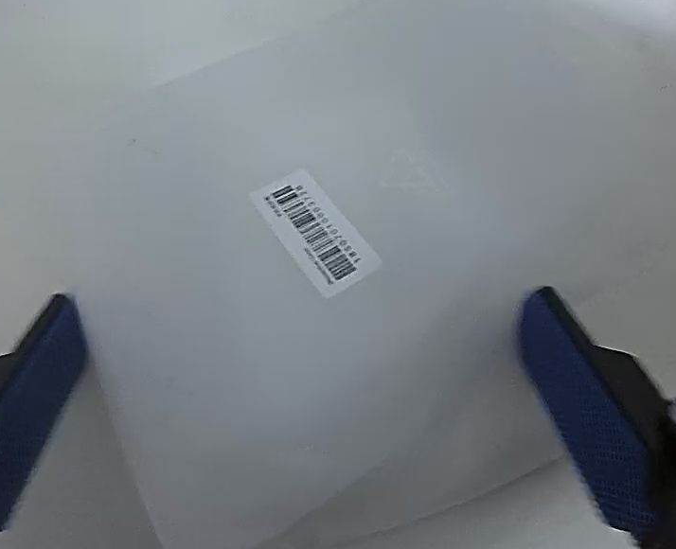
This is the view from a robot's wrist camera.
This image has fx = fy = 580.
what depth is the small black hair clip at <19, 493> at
Small black hair clip not visible.
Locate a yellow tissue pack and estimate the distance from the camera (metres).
Can't see any yellow tissue pack.
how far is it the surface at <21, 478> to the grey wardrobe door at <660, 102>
Not in this picture.
